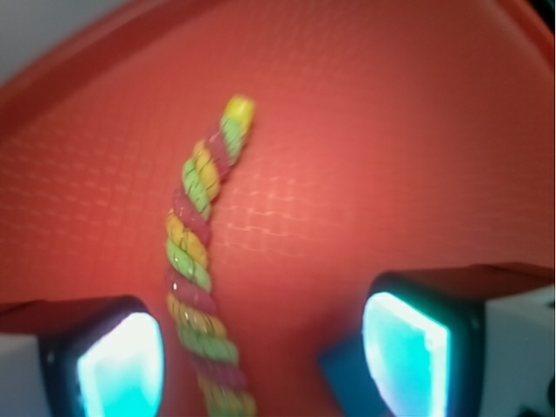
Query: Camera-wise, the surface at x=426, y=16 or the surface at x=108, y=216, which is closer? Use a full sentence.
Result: Between the surface at x=426, y=16 and the surface at x=108, y=216, the one more in the foreground is the surface at x=108, y=216.
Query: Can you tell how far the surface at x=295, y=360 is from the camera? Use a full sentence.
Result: The distance between the camera and the surface at x=295, y=360 comes out to 11.9cm.
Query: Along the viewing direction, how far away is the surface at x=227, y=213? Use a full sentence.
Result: The surface at x=227, y=213 lies at roughly 12.9cm from the camera.
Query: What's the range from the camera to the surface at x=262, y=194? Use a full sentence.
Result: The surface at x=262, y=194 appears at a camera distance of 13.2cm.
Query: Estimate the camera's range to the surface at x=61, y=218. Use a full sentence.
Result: The surface at x=61, y=218 is at a depth of 12.8cm.
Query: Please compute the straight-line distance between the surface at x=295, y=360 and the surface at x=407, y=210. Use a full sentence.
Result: distance from the surface at x=295, y=360 to the surface at x=407, y=210 is roughly 8.4cm
